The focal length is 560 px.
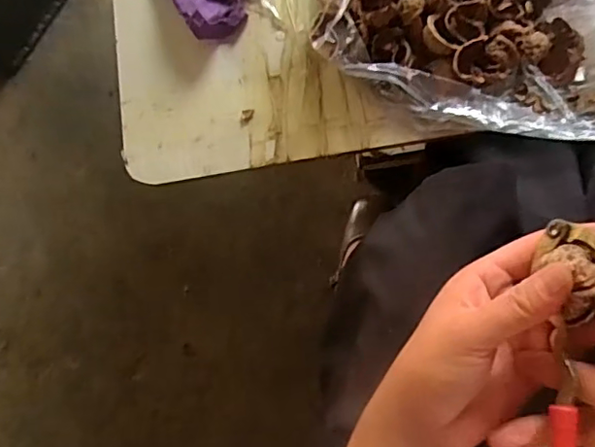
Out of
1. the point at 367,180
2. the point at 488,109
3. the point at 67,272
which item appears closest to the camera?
the point at 488,109

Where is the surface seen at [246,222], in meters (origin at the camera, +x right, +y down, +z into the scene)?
(-0.082, -0.002, 0.905)

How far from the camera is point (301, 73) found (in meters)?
0.464

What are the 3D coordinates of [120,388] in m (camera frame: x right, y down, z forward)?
(-0.286, 0.267, 0.910)

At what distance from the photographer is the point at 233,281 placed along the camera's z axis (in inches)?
35.41

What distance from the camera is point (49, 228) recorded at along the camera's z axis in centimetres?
97.1

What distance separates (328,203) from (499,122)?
1.635ft

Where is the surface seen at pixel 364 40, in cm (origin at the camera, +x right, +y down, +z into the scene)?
(5.2, -14.2, 43.2)

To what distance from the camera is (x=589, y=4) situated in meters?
0.410

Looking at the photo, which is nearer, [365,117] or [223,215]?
[365,117]

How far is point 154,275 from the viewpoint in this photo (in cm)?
93.4

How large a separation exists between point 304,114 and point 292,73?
37 mm

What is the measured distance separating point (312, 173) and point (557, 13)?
505 mm

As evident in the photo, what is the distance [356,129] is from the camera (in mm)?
450

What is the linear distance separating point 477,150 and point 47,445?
2.740 ft

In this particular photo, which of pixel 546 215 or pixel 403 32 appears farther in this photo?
pixel 403 32

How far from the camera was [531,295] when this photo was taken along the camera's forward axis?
263mm

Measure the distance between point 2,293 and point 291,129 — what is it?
0.728 m

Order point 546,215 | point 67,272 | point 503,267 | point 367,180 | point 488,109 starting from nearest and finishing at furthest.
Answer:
point 503,267 < point 546,215 < point 488,109 < point 367,180 < point 67,272

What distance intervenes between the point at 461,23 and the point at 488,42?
0.078ft

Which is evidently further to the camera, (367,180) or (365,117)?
(367,180)

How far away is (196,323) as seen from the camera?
2.957ft

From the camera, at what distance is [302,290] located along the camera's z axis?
0.889 meters
